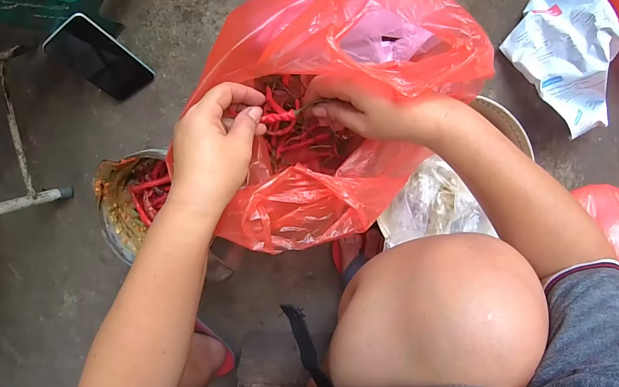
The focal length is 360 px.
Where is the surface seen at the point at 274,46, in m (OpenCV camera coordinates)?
(-0.027, -0.125, 0.287)

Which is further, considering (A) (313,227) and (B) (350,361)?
(A) (313,227)

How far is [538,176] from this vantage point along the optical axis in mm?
251

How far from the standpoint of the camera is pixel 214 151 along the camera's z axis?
25.8 cm

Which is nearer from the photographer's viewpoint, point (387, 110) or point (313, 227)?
point (387, 110)

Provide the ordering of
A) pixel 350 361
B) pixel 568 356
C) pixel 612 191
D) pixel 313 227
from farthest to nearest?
pixel 612 191
pixel 313 227
pixel 350 361
pixel 568 356

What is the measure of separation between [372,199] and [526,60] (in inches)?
12.54

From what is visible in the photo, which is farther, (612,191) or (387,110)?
(612,191)

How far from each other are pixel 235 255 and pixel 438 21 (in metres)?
0.31

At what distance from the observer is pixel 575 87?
37.8 cm

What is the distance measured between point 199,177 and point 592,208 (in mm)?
540

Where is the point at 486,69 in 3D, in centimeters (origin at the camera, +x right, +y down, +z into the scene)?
(15.3, -10.6, 26.8)

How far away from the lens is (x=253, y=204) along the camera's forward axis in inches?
11.84

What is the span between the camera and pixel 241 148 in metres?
0.28

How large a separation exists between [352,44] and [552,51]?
317 mm

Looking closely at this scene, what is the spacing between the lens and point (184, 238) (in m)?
0.24

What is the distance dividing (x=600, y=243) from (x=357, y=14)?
270mm

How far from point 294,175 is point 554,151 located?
44.6cm

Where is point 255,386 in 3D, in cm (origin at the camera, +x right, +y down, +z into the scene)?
(-7.9, 29.9, 49.3)

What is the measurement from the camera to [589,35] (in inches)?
13.52

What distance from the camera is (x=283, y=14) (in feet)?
0.95

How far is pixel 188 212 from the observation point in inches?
9.77

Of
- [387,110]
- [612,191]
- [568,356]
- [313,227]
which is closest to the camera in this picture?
[568,356]
